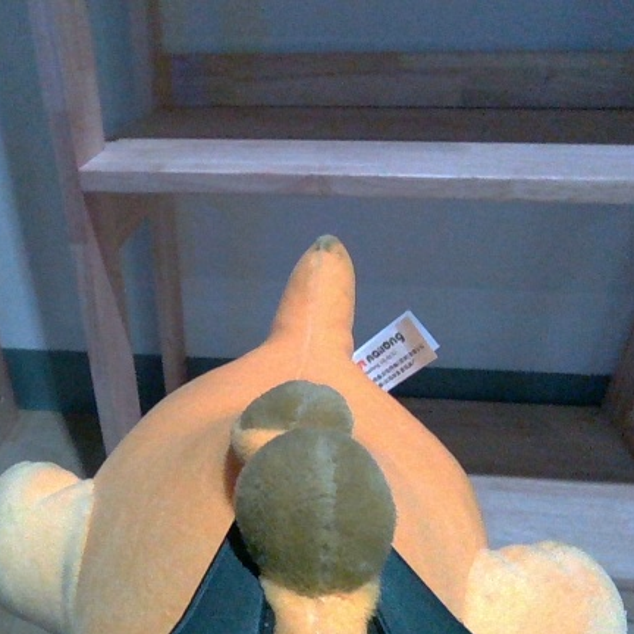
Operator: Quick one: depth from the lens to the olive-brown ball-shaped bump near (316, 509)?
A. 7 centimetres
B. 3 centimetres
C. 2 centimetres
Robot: A. 7 centimetres
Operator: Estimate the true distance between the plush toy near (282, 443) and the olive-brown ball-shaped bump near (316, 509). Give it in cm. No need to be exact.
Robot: 1 centimetre
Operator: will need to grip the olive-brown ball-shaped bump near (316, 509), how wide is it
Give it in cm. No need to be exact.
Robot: 2 centimetres
